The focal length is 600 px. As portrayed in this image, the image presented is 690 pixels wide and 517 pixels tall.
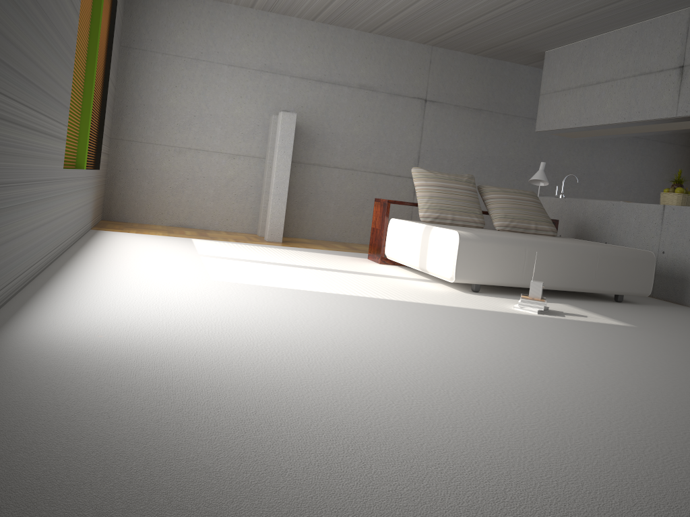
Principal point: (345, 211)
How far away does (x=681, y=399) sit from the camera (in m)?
2.62

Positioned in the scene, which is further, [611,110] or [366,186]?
[366,186]

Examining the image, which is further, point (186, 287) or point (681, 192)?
point (681, 192)

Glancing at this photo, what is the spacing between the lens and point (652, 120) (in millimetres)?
6734

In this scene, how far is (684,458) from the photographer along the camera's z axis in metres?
1.94

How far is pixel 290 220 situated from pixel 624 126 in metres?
4.60

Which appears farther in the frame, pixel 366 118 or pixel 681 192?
pixel 366 118

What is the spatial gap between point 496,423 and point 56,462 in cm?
136

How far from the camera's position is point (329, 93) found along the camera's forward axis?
873 centimetres

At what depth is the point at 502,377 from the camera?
2623mm

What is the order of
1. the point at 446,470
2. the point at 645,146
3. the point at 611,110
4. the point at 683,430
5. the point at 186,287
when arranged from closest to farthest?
1. the point at 446,470
2. the point at 683,430
3. the point at 186,287
4. the point at 611,110
5. the point at 645,146

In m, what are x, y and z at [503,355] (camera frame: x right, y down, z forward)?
(0.80, 0.74, 3.03)

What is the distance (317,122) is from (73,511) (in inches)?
303

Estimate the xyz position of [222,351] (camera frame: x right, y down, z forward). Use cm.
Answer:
(-52, 60, 252)

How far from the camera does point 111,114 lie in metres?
7.63

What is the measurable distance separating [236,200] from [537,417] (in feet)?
22.0

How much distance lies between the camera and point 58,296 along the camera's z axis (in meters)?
3.18

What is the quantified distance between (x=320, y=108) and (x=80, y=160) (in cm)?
403

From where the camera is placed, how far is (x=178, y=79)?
8083 mm

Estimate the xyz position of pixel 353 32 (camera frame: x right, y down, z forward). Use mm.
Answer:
(124, -2629, 8778)

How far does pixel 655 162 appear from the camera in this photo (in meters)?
10.6

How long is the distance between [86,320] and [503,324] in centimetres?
251

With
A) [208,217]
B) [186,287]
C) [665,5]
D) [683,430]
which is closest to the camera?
[683,430]
